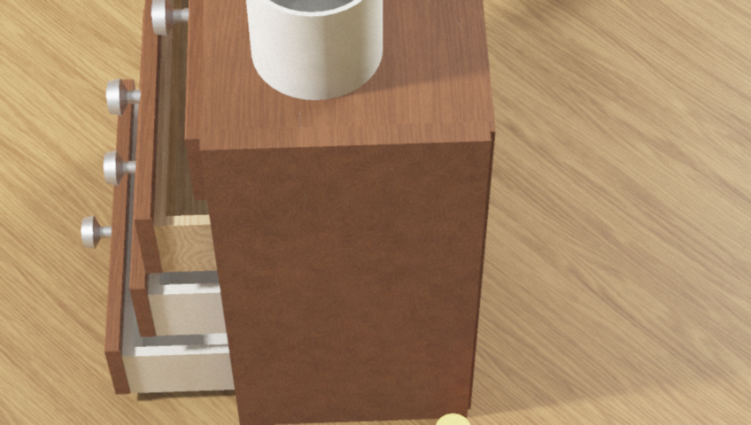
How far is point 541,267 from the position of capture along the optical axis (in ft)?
4.844

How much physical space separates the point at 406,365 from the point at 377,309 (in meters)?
0.087

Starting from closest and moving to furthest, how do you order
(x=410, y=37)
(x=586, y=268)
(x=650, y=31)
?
(x=410, y=37) → (x=586, y=268) → (x=650, y=31)

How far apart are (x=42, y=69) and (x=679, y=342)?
2.072 feet

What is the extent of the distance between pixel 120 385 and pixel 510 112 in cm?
44.2

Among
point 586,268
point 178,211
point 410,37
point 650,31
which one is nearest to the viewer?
point 410,37

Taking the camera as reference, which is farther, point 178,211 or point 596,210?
point 596,210

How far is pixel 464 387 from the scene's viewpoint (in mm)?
1353

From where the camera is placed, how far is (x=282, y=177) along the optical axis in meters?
1.111

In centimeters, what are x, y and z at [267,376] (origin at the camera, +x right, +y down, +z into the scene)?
(-8.2, 12.6, 132.7)

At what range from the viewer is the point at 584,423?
1.393 meters

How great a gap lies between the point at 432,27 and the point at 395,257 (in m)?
0.163

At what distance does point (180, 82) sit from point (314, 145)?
28.4cm

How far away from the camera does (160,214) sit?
120.2 centimetres

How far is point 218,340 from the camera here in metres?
1.416

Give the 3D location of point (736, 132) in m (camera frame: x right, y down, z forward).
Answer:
(0.324, -0.072, 1.557)

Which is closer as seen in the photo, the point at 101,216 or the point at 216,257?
the point at 216,257

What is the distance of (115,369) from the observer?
1.356m

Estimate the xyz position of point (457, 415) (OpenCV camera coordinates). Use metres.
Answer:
(0.062, 0.153, 1.307)

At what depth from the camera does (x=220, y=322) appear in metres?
1.307

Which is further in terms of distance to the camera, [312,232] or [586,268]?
[586,268]

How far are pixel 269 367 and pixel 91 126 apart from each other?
36.2cm

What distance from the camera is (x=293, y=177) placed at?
1.112 m
